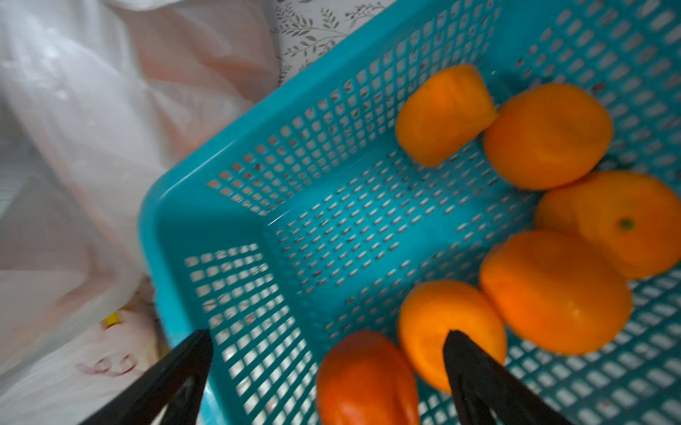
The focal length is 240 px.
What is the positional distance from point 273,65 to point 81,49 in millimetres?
166

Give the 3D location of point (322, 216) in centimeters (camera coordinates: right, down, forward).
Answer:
(-0.8, 0.8, 24.0)

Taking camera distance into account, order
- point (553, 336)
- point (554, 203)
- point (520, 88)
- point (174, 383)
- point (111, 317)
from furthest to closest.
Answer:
point (111, 317), point (520, 88), point (554, 203), point (553, 336), point (174, 383)

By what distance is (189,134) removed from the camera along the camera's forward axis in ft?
0.531

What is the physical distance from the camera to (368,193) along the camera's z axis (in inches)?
9.24

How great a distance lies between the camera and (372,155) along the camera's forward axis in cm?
23.5

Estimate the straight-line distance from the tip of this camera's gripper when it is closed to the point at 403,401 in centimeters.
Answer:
9.6

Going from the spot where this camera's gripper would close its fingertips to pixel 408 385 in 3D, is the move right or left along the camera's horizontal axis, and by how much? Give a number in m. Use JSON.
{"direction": "right", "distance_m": 0.051}

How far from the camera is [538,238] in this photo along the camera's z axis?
0.158 meters

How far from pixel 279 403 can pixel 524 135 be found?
0.242 metres

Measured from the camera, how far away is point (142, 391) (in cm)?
6.5

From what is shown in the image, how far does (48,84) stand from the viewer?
0.396 feet

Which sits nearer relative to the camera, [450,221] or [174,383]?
[174,383]

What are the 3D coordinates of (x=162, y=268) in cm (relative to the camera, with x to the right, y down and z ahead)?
(-10.5, 3.5, 14.9)

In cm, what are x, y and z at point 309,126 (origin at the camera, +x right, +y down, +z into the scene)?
(-1.5, -5.5, 17.1)

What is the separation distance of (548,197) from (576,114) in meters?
0.057

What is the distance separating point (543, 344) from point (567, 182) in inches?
4.26

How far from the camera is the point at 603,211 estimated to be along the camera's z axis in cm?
15.7

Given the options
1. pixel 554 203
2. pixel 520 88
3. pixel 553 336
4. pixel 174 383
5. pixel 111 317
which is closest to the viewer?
pixel 174 383

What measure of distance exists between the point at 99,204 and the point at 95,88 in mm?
87

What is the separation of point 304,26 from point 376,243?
9.50 inches

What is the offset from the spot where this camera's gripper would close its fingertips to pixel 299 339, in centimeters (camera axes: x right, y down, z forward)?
(-2.7, 5.7, 11.4)

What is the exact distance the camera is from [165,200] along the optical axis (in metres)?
0.156

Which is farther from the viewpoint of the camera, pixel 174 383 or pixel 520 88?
pixel 520 88

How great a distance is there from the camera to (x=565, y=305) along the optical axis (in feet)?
0.454

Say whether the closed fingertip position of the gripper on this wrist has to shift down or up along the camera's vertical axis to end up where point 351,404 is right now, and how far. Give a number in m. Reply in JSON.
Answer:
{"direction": "down", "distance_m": 0.063}

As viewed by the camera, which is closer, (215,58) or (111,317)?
(215,58)
